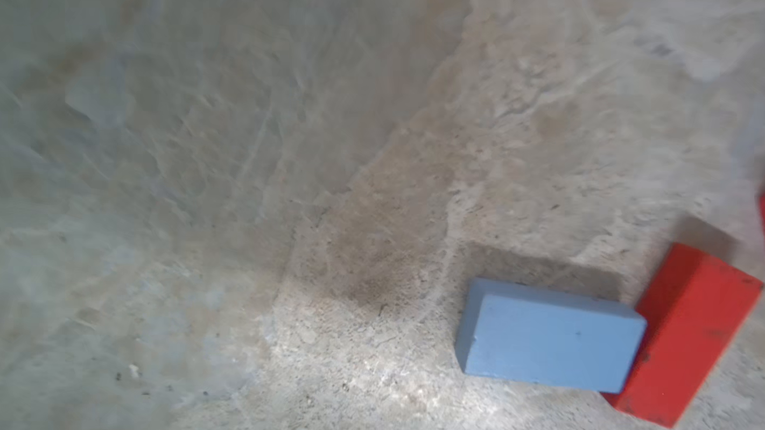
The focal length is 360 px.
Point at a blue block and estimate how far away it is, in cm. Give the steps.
Location: (546, 337)
Endpoints: (461, 323), (635, 354)
Size in the image = √((635 - 461)² + (354 - 323)²) = 177 px
Real size ≈ 6.2 cm
Depth = focal length · real size / size in the image = 360 · 6.2 / 177 = 12.6 cm
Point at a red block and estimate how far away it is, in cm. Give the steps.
Location: (700, 296)
Endpoints: (630, 413), (721, 261)
Size in the image = √((721 - 630)² + (413 - 261)²) = 177 px
Real size ≈ 5.9 cm
Depth = focal length · real size / size in the image = 360 · 5.9 / 177 = 12.0 cm
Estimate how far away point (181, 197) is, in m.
0.10
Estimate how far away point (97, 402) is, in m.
0.12
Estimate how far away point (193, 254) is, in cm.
11.0
